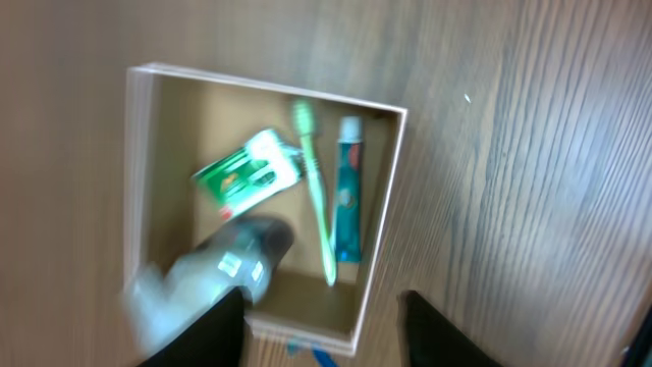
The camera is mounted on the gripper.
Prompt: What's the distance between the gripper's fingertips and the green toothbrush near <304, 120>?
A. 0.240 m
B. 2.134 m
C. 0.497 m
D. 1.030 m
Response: A

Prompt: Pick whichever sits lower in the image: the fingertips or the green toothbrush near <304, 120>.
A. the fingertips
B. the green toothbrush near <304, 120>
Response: A

